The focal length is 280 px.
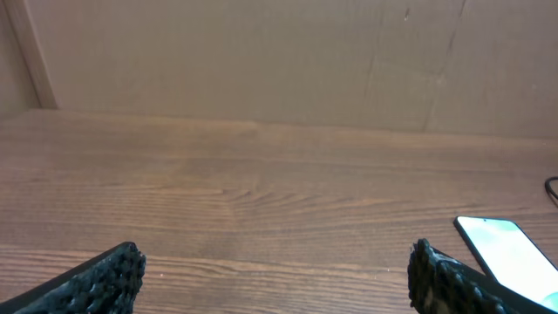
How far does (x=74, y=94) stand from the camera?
62.1cm

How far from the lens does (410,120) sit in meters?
0.626

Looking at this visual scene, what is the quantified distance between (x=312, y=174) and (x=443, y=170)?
0.755ft

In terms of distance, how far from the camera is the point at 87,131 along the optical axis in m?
0.553

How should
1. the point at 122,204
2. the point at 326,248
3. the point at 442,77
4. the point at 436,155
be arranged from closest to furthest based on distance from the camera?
the point at 326,248 → the point at 122,204 → the point at 436,155 → the point at 442,77

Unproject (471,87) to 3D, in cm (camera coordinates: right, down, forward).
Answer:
(40.1, -14.7, 58.7)

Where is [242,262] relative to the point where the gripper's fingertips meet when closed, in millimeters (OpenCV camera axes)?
(-39, 78, 207)

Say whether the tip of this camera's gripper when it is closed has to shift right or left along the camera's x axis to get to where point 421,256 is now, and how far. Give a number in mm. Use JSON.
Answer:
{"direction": "right", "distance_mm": 46}

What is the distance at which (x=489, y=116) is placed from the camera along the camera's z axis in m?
0.616

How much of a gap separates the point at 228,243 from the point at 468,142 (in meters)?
0.538

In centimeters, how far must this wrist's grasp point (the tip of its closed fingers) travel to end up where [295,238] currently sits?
24.8

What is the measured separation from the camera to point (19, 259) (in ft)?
0.955

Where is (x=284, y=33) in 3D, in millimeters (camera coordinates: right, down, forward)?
(9, -240, 546)

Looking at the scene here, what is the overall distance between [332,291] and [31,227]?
1.153ft

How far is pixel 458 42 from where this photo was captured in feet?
1.789

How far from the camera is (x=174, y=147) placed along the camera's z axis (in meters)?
0.509

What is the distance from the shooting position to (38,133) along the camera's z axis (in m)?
0.537

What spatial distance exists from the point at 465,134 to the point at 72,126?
824 millimetres

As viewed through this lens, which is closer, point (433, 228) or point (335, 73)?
point (433, 228)

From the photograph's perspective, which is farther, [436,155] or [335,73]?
[335,73]

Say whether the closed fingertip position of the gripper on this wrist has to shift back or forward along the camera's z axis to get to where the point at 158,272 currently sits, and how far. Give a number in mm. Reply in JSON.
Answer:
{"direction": "forward", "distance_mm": 190}

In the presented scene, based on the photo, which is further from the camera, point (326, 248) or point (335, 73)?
point (335, 73)

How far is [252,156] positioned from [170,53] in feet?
0.926

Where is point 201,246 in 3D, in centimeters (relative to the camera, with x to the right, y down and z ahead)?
(-8.8, 10.0, 31.8)

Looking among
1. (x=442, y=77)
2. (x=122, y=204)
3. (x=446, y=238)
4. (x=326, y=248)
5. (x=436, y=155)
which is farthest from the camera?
(x=442, y=77)

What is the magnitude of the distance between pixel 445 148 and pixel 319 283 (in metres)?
0.417

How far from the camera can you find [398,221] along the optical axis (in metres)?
0.369
